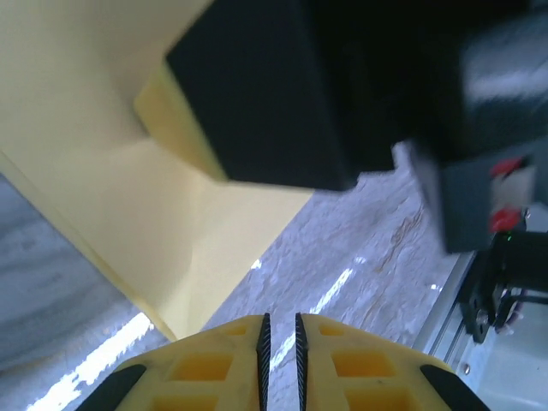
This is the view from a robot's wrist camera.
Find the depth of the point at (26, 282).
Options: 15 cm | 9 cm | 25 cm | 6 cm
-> 9 cm
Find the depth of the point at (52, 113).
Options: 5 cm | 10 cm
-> 10 cm
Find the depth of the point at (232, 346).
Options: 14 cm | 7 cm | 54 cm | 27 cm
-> 7 cm
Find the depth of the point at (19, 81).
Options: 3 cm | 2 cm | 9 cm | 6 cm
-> 9 cm
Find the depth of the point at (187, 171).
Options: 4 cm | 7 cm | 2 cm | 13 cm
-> 13 cm
